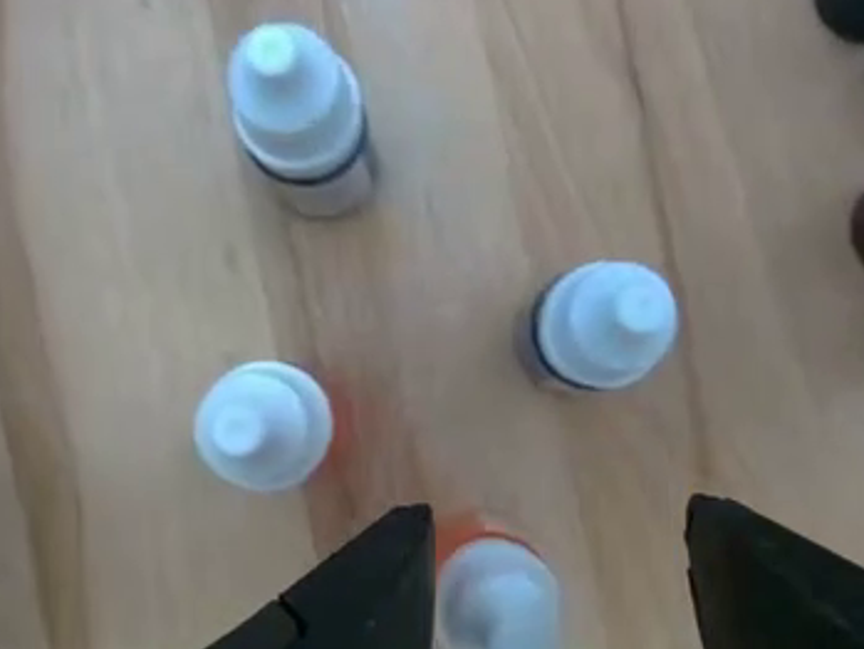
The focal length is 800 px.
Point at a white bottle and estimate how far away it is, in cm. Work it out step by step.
Pixel: (295, 100)
Edges: (235, 132), (361, 109)
Size in the image = √((361 - 235)² + (132 - 109)²) = 128 px
Physical size ≈ 1.7 cm
Distance from the camera = focal length × physical size / size in the image = 800 × 1.7 / 128 = 10.6 cm
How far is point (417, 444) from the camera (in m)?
0.137
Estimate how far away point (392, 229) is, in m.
0.138
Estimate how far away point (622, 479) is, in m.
0.140
